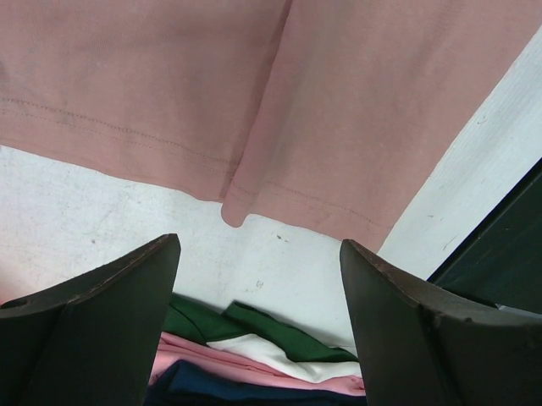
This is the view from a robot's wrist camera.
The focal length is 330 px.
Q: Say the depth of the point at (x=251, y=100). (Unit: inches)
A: approx. 7.3 inches
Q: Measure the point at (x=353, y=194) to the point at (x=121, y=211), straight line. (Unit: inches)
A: approx. 6.3 inches
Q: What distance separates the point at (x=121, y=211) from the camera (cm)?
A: approx. 22.6 centimeters
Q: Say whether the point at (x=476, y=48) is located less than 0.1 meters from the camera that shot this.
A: no
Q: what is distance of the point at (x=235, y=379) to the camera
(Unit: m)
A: approx. 0.284 meters
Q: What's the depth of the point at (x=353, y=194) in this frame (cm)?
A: approx. 22.9 centimeters
